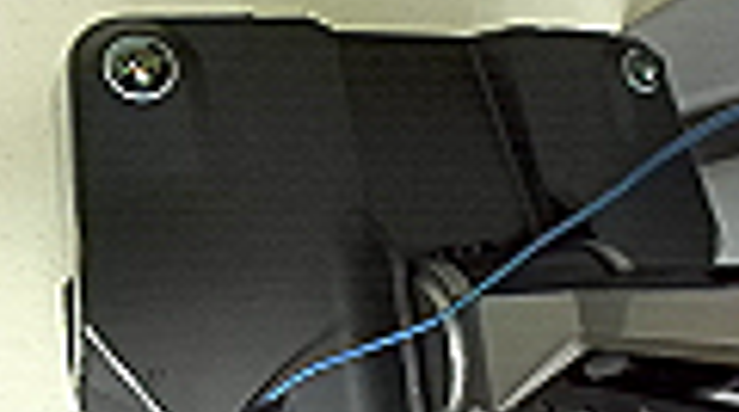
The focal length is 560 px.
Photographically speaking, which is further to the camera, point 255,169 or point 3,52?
point 3,52

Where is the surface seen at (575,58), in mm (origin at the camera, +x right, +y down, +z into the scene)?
(230, -165, 616)

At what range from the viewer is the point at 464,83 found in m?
0.606

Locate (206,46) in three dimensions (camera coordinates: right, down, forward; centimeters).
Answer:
(-13.8, -13.6, 47.1)

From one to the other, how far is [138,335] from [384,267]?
18.7 cm

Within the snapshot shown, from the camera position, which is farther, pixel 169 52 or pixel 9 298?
pixel 9 298

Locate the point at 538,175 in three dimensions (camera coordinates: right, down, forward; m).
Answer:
(0.170, -0.031, 0.559)

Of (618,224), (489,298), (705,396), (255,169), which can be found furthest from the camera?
(618,224)

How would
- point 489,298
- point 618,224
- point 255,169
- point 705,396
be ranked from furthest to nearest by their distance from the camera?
point 618,224, point 255,169, point 489,298, point 705,396

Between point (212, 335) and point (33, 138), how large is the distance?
0.411 m

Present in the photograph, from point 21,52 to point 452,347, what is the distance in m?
0.625

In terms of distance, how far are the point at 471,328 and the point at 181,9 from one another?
0.607m

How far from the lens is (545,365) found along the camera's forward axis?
0.345 m

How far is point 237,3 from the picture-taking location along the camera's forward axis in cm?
78.4

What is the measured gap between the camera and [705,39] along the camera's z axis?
888mm

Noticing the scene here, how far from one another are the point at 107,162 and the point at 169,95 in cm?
7.2

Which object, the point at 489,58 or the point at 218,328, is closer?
the point at 218,328

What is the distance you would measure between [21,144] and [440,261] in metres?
0.533

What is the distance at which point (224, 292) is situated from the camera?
43.3 centimetres

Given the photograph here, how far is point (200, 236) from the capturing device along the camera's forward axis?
438 mm

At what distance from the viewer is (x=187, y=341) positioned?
418 mm

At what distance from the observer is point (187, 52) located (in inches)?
18.22

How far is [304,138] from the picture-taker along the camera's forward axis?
0.477 m
